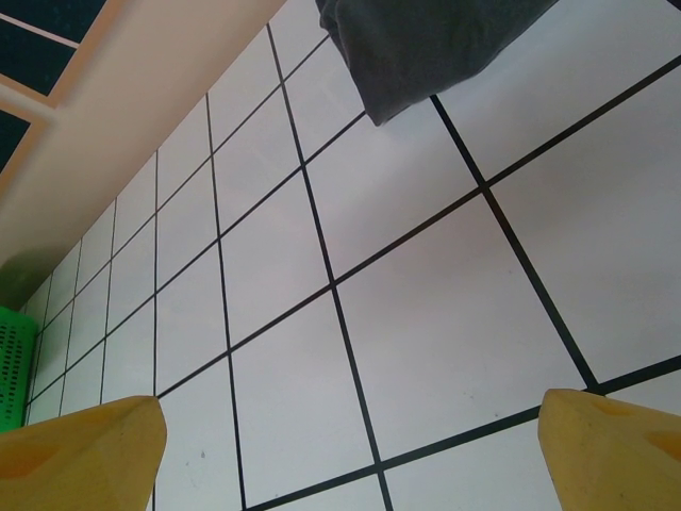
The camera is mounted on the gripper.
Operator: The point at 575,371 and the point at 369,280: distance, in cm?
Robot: About 10.8 cm
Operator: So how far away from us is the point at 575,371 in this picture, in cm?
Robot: About 15.5 cm
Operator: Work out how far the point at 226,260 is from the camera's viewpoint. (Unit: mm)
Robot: About 329 mm
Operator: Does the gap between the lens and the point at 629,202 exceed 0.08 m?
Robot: Yes
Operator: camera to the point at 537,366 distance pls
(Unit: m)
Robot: About 0.164 m
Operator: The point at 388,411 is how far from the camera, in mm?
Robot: About 200 mm
